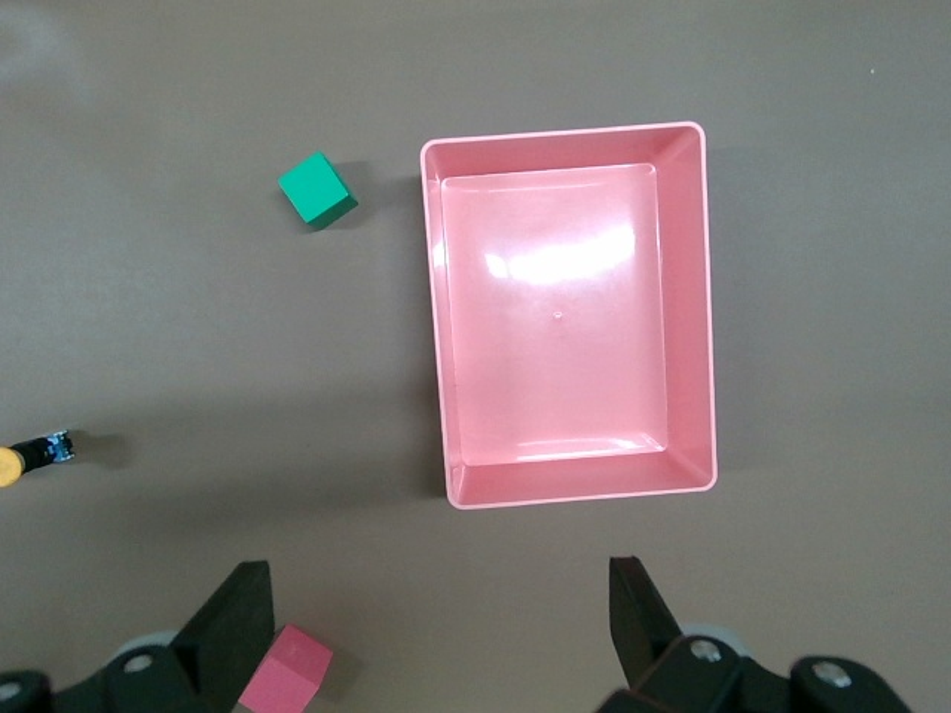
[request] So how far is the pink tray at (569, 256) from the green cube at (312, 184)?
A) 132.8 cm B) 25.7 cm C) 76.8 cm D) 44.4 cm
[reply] B)
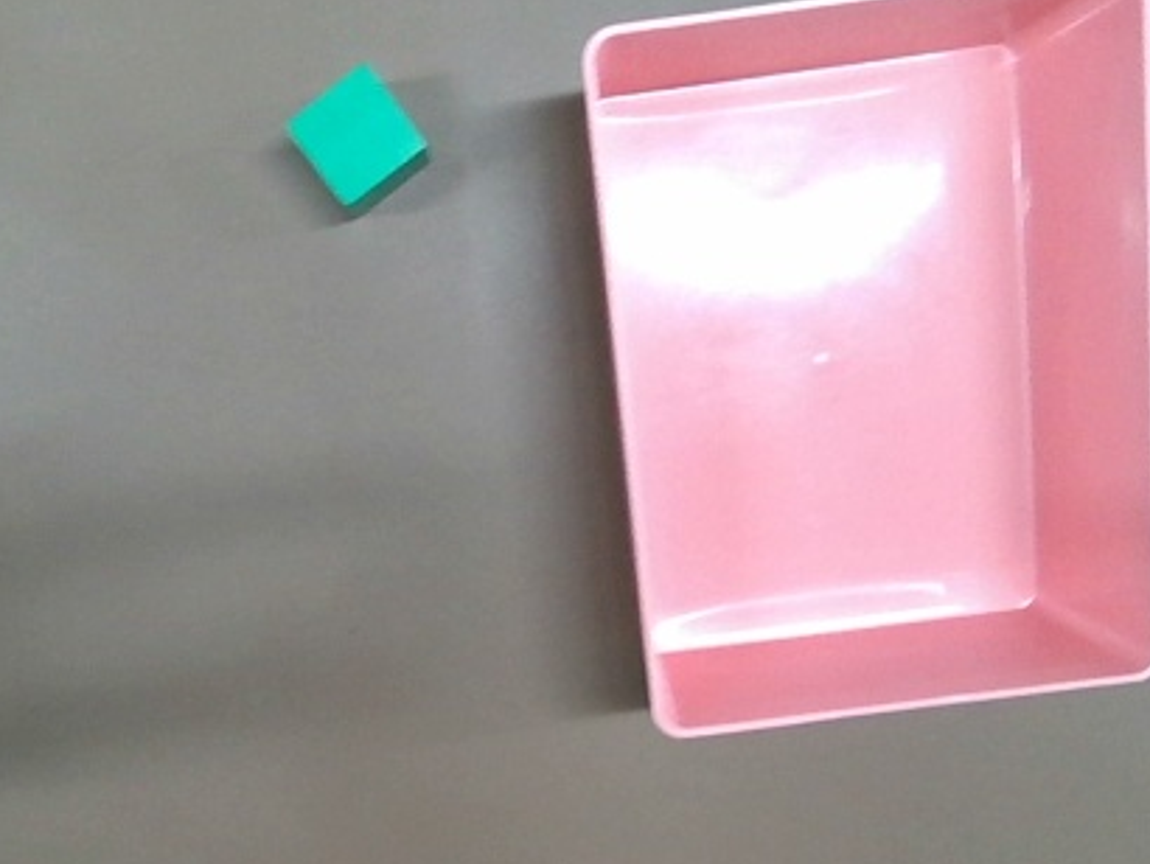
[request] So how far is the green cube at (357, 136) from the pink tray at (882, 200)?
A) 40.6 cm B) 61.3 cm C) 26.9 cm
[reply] C)
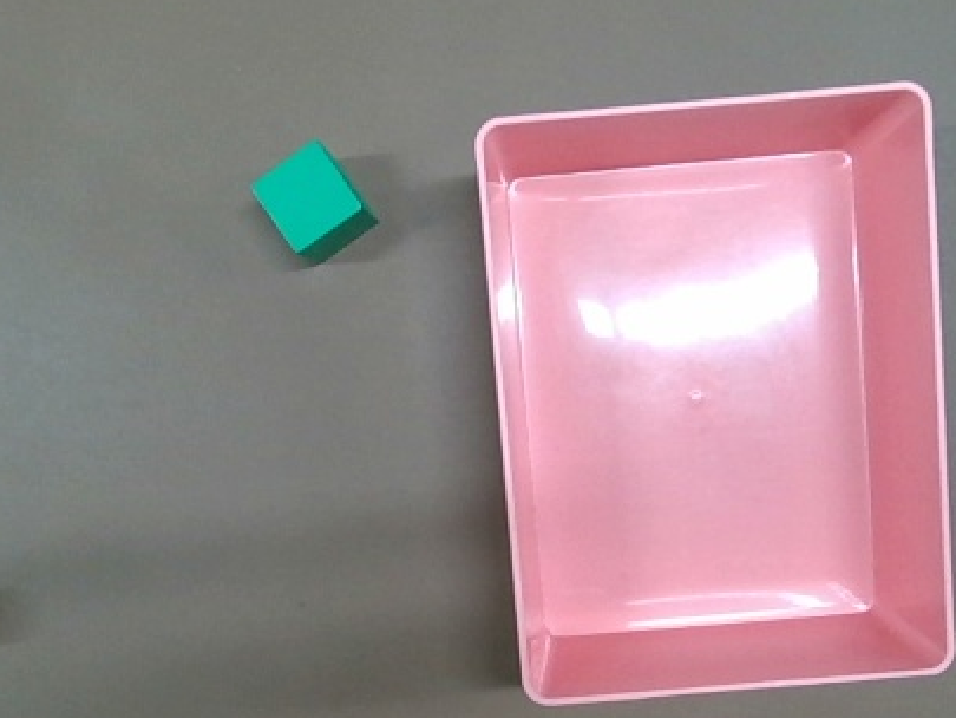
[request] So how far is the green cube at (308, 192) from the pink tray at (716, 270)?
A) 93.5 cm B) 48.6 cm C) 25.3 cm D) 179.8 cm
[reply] C)
